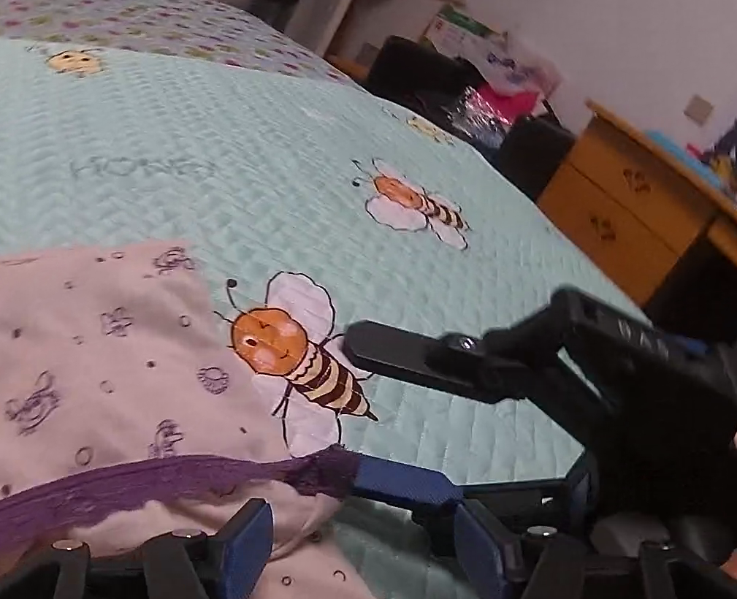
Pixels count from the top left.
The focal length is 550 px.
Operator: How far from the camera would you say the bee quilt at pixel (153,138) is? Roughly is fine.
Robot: About 435 millimeters from the camera.
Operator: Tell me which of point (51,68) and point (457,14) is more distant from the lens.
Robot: My answer is point (457,14).
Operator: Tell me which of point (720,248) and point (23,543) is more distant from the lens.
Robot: Point (720,248) is further.
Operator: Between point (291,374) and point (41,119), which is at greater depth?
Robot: Point (41,119) lies farther out.
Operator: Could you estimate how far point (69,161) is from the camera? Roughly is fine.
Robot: Somewhere near 345 millimeters.
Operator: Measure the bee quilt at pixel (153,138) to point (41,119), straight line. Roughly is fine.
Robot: 103 millimeters
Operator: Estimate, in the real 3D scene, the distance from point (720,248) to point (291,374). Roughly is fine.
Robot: 1127 millimeters
